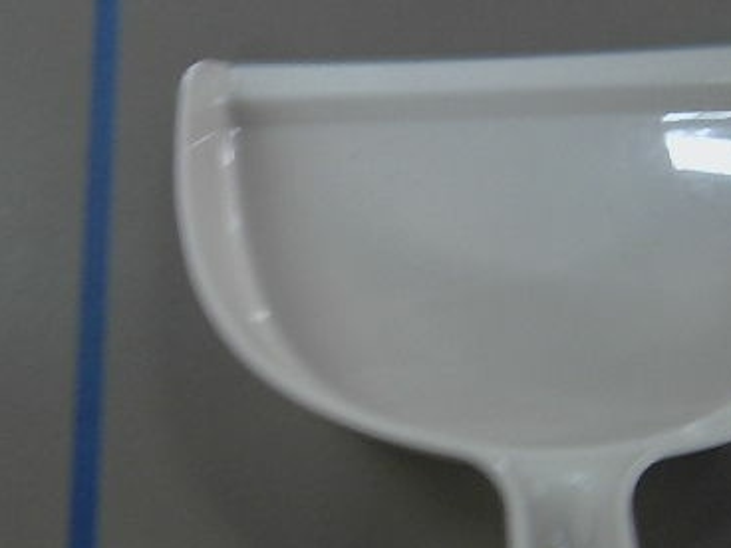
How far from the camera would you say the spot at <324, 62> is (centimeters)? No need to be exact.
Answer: 36
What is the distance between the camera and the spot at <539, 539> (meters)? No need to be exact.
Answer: 0.26
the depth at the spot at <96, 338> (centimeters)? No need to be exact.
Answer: 33
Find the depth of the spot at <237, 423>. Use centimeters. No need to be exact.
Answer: 31
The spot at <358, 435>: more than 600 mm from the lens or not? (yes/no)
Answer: no
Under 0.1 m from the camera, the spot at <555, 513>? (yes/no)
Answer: no
